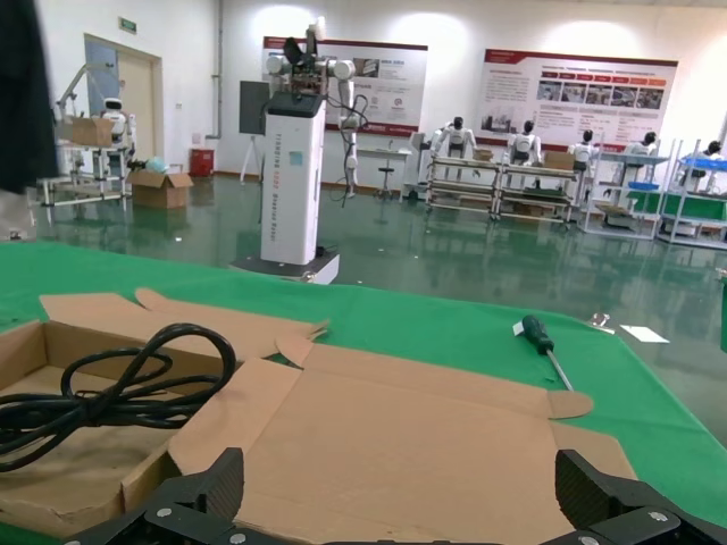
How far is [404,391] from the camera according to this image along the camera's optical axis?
414 millimetres

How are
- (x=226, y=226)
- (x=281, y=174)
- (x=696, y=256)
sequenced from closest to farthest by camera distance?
1. (x=281, y=174)
2. (x=226, y=226)
3. (x=696, y=256)

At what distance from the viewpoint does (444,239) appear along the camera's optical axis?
4.851m

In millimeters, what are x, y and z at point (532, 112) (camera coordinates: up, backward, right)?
(2310, -6293, 2362)

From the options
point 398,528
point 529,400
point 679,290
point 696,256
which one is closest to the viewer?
point 398,528

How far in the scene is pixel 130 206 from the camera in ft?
16.557

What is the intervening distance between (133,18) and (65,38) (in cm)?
96.6

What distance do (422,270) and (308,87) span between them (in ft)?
5.771

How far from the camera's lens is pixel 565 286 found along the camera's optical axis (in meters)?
3.723

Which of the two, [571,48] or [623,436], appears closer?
[623,436]

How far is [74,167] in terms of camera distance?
496.8 cm

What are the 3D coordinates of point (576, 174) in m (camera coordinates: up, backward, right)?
(1.365, -5.976, 2.842)

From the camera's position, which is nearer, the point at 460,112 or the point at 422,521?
the point at 422,521

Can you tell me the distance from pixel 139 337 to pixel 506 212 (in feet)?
20.652

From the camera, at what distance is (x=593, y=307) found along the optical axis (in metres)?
3.322

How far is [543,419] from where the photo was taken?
41.0 centimetres

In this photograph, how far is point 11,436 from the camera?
0.338 m

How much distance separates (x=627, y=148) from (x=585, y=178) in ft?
2.779

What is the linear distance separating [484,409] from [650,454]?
17.9 cm

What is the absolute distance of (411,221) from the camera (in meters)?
5.502

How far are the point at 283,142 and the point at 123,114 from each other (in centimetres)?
375.4

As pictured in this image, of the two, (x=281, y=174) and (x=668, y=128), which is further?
(x=668, y=128)

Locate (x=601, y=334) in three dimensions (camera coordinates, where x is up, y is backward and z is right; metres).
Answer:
(-0.094, -0.706, 0.376)
